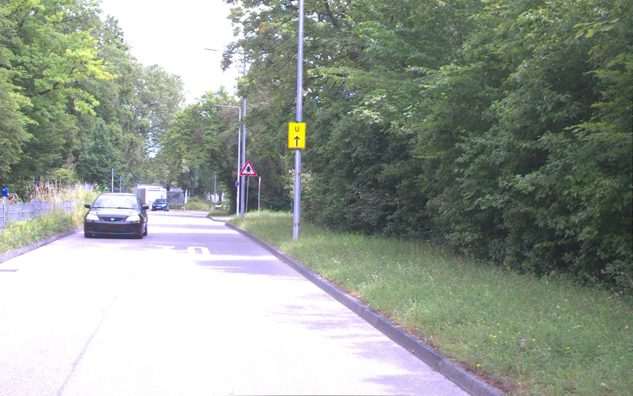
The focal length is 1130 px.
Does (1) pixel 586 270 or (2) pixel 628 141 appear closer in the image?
(2) pixel 628 141

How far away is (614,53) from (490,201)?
4.53 metres

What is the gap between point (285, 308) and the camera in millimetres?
14309

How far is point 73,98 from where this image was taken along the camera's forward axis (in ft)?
228

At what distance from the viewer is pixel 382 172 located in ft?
87.1

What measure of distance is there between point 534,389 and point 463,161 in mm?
11741

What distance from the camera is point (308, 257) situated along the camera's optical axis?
2207 centimetres

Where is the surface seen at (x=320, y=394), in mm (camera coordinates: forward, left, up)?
(8341, -47, -1467)

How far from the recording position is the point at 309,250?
2342 cm

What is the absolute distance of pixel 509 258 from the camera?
60.2ft

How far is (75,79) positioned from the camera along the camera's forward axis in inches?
2606

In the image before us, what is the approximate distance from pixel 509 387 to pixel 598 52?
6.65 metres

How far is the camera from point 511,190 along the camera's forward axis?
17187mm

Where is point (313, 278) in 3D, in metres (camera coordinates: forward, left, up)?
(19.31, 0.01, -1.43)

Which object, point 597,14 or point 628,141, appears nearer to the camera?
point 628,141

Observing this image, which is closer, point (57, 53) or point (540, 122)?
point (540, 122)

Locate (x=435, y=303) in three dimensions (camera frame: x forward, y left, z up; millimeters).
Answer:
(12275, -1312, -1177)

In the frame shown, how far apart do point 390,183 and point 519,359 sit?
18.4 meters

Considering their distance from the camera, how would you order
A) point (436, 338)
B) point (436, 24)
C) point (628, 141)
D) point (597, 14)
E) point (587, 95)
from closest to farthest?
point (436, 338) → point (628, 141) → point (597, 14) → point (587, 95) → point (436, 24)

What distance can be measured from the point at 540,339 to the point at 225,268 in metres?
13.1

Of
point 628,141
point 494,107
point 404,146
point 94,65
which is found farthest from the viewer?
point 94,65

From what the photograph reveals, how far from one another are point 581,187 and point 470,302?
297 cm

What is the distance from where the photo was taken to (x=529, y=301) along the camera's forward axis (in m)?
11.9
